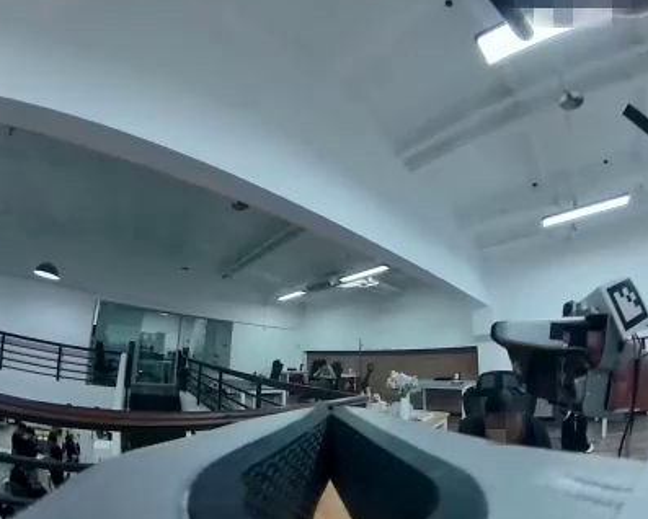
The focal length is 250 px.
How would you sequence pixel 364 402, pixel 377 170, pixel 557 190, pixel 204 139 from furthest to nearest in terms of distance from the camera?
pixel 557 190
pixel 377 170
pixel 364 402
pixel 204 139

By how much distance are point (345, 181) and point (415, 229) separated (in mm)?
1066

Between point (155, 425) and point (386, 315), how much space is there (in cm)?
520.9

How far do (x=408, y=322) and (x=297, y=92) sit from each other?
468.1 cm

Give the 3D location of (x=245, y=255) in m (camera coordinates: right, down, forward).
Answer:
(-1.747, -0.108, 5.407)

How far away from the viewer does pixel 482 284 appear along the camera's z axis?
3911 millimetres

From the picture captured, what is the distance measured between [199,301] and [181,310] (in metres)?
0.480

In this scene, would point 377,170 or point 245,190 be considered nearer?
point 245,190

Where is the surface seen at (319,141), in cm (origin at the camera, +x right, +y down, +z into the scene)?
(-4.3, -94.8, 190.5)

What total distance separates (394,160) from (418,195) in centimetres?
54.7

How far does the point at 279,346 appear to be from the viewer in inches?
231.59

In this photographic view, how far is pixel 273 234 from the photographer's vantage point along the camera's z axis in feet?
15.334

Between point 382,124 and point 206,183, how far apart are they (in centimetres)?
209.1

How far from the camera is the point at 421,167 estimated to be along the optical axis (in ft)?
8.899

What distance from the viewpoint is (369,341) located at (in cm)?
548.8

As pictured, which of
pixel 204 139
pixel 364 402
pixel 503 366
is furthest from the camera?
pixel 503 366

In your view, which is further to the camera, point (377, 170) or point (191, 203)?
point (191, 203)

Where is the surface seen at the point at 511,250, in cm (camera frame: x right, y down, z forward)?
(354.9, -25.2, 400.4)

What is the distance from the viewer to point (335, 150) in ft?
6.612

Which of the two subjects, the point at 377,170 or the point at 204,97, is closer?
the point at 204,97

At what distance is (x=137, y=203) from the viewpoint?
11.852 feet

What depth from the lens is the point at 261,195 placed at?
1.405m

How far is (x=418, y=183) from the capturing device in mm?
2981
